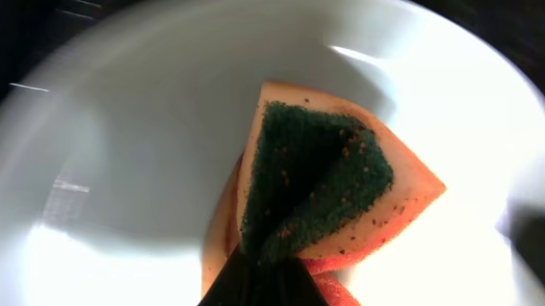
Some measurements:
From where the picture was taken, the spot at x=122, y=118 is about 93 millimeters away.
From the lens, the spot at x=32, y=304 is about 100 millimeters away.
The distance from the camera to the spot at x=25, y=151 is 91 millimeters.
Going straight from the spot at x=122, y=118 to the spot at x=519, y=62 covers 131 millimeters.
